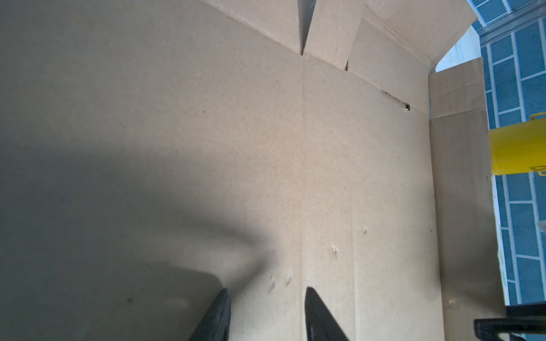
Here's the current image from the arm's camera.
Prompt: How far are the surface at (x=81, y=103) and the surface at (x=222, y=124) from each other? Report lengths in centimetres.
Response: approx. 5.8 centimetres

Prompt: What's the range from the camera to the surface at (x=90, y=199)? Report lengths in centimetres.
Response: approx. 7.6 centimetres

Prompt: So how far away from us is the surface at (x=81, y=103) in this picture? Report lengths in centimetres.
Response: approx. 7.7 centimetres

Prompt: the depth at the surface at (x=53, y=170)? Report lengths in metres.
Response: approx. 0.072 metres

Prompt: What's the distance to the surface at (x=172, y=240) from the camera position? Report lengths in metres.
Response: approx. 0.088 metres

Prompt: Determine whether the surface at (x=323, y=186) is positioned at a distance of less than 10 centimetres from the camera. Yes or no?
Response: no

